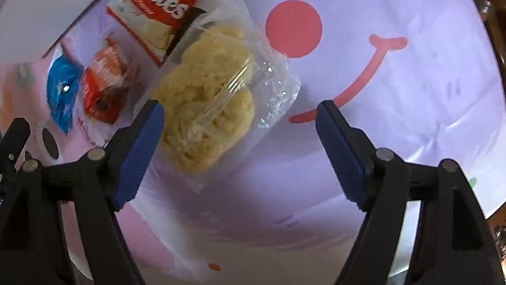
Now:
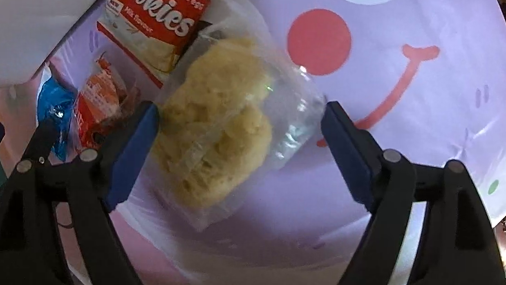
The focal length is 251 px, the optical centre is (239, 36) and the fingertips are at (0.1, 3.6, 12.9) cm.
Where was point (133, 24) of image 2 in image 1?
[138, 8]
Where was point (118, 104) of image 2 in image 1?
[120, 75]
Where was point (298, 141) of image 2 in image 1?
[276, 116]
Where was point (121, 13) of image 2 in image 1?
out of view
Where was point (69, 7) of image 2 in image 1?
out of view
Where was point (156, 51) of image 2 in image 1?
[155, 31]
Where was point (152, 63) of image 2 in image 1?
[151, 41]
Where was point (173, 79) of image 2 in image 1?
[171, 62]
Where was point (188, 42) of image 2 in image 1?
[183, 26]
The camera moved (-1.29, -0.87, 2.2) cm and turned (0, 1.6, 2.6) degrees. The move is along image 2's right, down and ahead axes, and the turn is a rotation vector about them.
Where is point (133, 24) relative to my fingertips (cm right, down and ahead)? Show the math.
Match in image 1: (138, 8)
Lens distortion: small
Without the rotation = (138, 8) rotated by (0, -1.6, -2.6) degrees = (129, 12)
Shift in y = 12 - 24 = -12 px
Pixels from centre = 12 - 36 = -24 px
Depth = (focal length · move down - pixels from centre · move ahead) / shift = (251 · (-0.87) - (-24) · 2.2) / (-12) = (-218.37 - (-52.8)) / (-12) = -165.57 / (-12) = 13.8 cm
Right of the camera ≈ -6.2 cm
Down from the camera ≈ -0.7 cm
From the fingertips = (right, down, depth) - fingertips = (-6.2, -0.7, 13.8) - (0.1, 3.6, 12.9) = (-6.3, -4.3, 0.9) cm
Would the fingertips close on that exact spot? no
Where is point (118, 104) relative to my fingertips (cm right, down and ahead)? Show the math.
Match in image 1: (120, 75)
Lens distortion: too large to triangulate
Depth ≈ 12.6 cm
Right of the camera ≈ -6.9 cm
Down from the camera ≈ 3.9 cm
From the fingertips = (right, down, depth) - fingertips = (-6.9, 3.9, 12.6) - (0.1, 3.6, 12.9) = (-7.0, 0.3, -0.3) cm
Would the fingertips close on that exact spot? no
